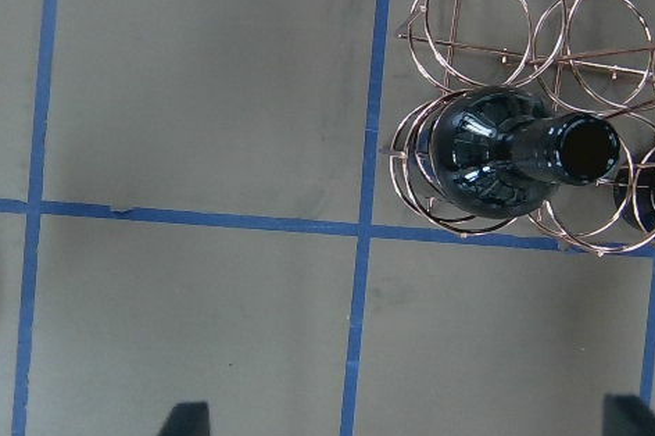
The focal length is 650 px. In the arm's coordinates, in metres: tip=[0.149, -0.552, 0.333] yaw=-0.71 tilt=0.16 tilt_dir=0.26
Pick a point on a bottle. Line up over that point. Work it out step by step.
Bottle: pixel (497, 154)
Where the gripper would land: (332, 260)
Offset right in the picture ~ 0.073 m
Offset up in the picture ~ 0.069 m
Picture right, in the arm's axes = (cos(yaw), sin(yaw)) = (cos(-0.71), sin(-0.71)) = (0.758, -0.652)
Picture up, in the arm's axes = (-sin(yaw), cos(yaw)) = (0.652, 0.758)
Move = offset right * picture right + offset up * picture up = 0.073 * (0.758, -0.652) + 0.069 * (0.652, 0.758) = (0.100, 0.005) m
Goal = tip + move = (0.149, -0.552) + (0.100, 0.005) = (0.249, -0.547) m
Length of the move = sqrt(0.100**2 + 0.005**2) = 0.100 m
Already lined up (within 0.02 m)? 0.100 >= 0.02, so no
